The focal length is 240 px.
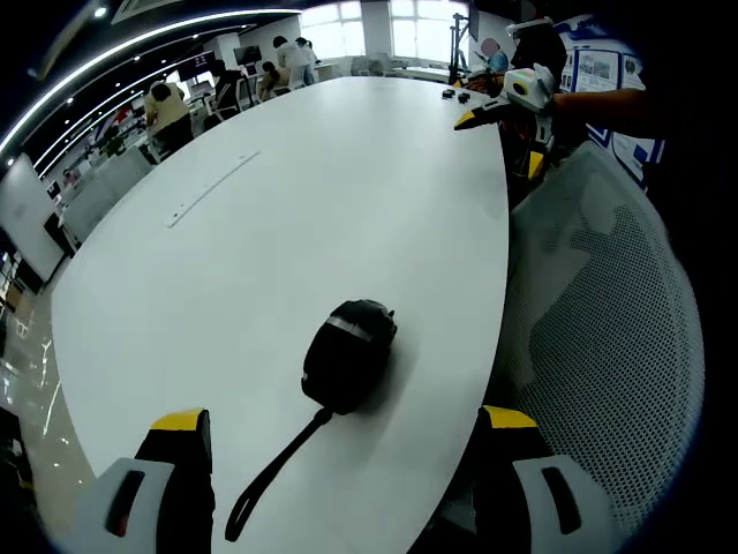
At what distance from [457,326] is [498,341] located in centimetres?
5.5

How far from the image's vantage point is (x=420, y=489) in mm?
161

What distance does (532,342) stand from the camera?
211 mm

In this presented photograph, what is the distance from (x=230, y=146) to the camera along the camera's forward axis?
65.2 cm

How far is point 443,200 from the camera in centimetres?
35.3

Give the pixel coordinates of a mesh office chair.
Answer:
(600,300)

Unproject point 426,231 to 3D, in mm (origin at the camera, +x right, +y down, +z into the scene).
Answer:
(96, -84, 319)

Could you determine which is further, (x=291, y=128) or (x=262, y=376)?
(x=291, y=128)

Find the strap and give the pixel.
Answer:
(273,469)

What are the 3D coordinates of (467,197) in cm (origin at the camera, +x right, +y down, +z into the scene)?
(18.4, -15.6, 35.3)

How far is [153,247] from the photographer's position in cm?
39.6

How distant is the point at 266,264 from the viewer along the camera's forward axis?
0.317 metres

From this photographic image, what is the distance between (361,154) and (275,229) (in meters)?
0.264

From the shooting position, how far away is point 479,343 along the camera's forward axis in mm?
230

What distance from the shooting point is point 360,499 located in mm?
162

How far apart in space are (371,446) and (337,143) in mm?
594

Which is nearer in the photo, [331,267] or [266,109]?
[331,267]

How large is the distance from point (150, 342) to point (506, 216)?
59.3 centimetres

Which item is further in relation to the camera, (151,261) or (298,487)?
(151,261)
